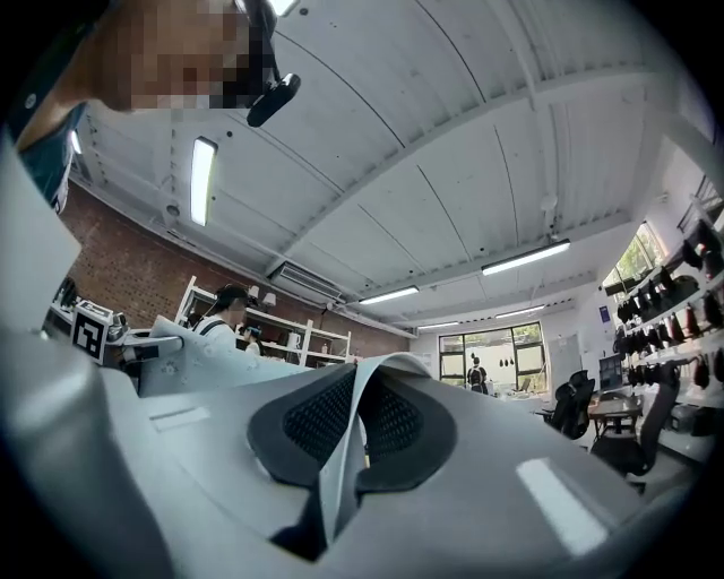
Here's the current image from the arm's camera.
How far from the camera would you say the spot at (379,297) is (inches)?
Around 121.9 in.
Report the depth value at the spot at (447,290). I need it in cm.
Around 338.0 cm.
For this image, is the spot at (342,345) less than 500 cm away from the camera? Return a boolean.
True
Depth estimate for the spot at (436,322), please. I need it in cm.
Around 483.4 cm.
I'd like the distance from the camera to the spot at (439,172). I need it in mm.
Around 1335 mm.
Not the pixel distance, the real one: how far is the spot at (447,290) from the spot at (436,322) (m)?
Around 1.842 m.
